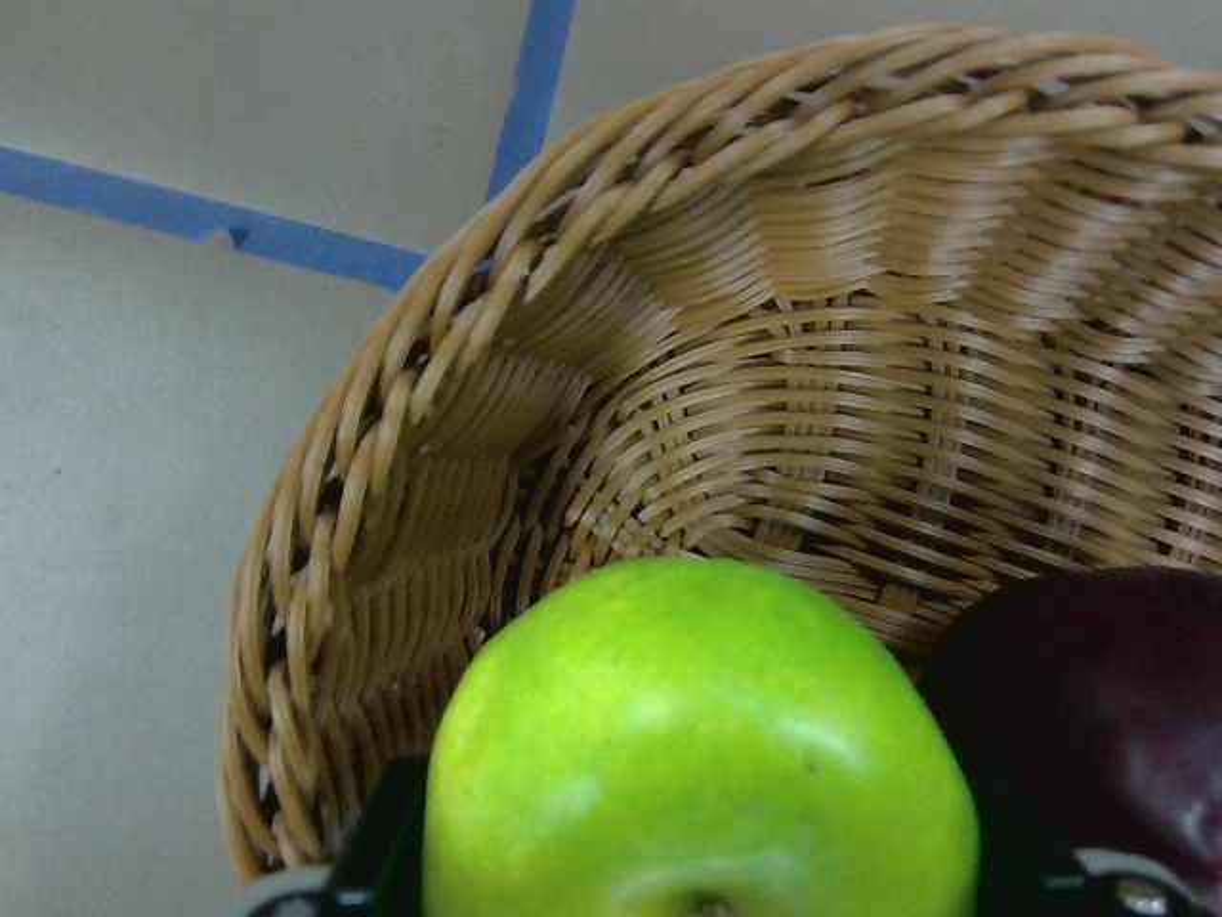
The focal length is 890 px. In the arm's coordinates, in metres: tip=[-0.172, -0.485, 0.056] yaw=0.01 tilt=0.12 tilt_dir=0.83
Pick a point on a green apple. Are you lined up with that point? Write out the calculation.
Green apple: pixel (699, 746)
Going straight down, the gripper lands at: (680, 778)
Offset right in the picture ≈ -0.004 m
Offset up in the picture ≈ 0.022 m
Picture right, in the arm's axes = (cos(yaw), sin(yaw)) = (cos(0.01), sin(0.01)) = (1.000, 0.010)
Picture up, in the arm's axes = (-sin(yaw), cos(yaw)) = (-0.010, 1.000)
Move = offset right × picture right + offset up × picture up = -0.004 × (1.000, 0.010) + 0.022 × (-0.010, 1.000) = (-0.004, 0.022) m
Target = tip + move = (-0.172, -0.485) + (-0.004, 0.022) = (-0.176, -0.463) m
Length of the move = √((-0.004)² + 0.022²) = 0.022 m
Lined up (within 0.02 m)? 0.022 ≥ 0.02, so no
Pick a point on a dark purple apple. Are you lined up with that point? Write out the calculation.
Dark purple apple: pixel (1089, 707)
Going straight down, the gripper lands at: (680, 778)
Offset right in the picture ≈ 0.070 m
Offset up in the picture ≈ 0.012 m
Picture right, in the arm's axes = (cos(yaw), sin(yaw)) = (cos(0.01), sin(0.01)) = (1.000, 0.010)
Picture up, in the arm's axes = (-sin(yaw), cos(yaw)) = (-0.010, 1.000)
Move = offset right × picture right + offset up × picture up = 0.070 × (1.000, 0.010) + 0.012 × (-0.010, 1.000) = (0.070, 0.013) m
Target = tip + move = (-0.172, -0.485) + (0.070, 0.013) = (-0.102, -0.472) m
Length of the move = √(0.070² + 0.013²) = 0.071 m
Lined up (within 0.02 m)? 0.071 ≥ 0.02, so no
